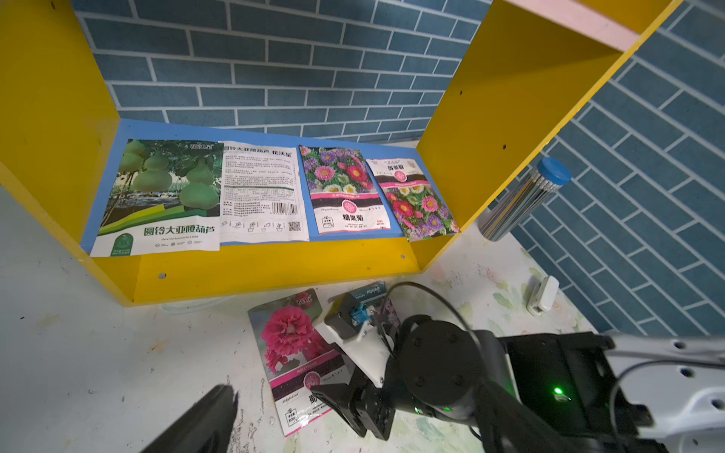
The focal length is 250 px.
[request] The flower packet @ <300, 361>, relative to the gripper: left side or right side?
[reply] left
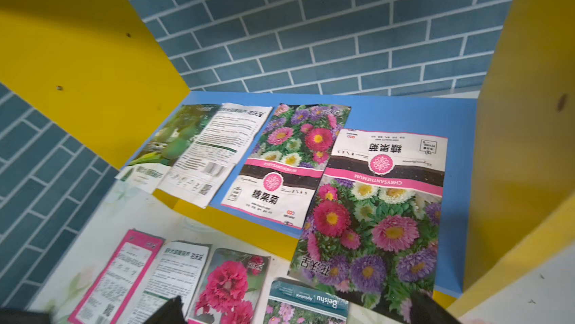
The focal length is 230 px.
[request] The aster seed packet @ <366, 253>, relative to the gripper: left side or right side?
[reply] right
